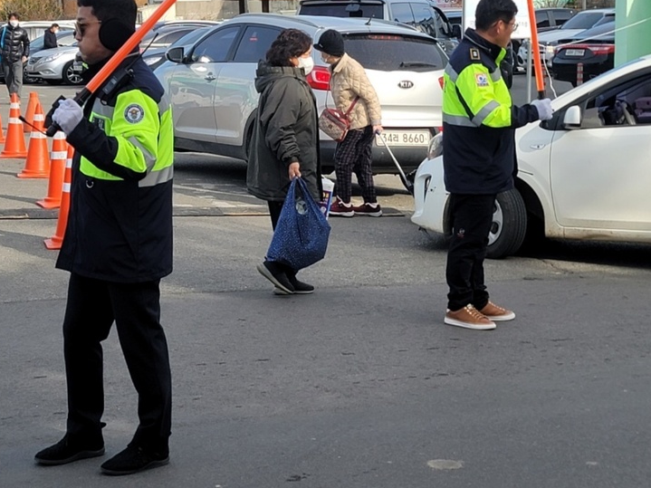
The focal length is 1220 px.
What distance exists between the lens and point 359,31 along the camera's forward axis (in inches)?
485

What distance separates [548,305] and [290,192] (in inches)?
70.9

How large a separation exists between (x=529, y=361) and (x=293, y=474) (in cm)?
212

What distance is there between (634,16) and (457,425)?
44.5 feet

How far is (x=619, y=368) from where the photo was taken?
6336 millimetres

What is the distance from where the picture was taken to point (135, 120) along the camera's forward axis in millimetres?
4432

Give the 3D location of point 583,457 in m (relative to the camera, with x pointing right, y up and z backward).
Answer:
(1.04, -0.86, -4.97)

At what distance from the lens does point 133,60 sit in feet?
14.9

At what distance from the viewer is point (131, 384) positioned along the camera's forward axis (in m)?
6.06

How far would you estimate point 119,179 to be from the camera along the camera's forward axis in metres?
4.54

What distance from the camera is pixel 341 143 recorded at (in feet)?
36.9

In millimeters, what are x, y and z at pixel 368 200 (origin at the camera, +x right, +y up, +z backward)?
(399, 409, -11485)

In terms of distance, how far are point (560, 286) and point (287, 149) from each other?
6.95 ft

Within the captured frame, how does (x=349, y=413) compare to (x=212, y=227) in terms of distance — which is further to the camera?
(x=212, y=227)

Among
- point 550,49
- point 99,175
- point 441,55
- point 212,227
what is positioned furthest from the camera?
point 550,49

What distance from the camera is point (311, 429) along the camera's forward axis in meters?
5.33

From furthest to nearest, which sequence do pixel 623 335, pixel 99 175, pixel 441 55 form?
pixel 441 55 > pixel 623 335 > pixel 99 175

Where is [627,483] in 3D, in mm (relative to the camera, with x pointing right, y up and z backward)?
(1145, -909, -4679)

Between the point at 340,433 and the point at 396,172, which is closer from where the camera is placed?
the point at 340,433

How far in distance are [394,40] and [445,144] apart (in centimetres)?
553

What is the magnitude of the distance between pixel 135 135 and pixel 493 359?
2810mm

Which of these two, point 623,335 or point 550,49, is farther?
point 550,49

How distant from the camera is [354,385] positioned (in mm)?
6029
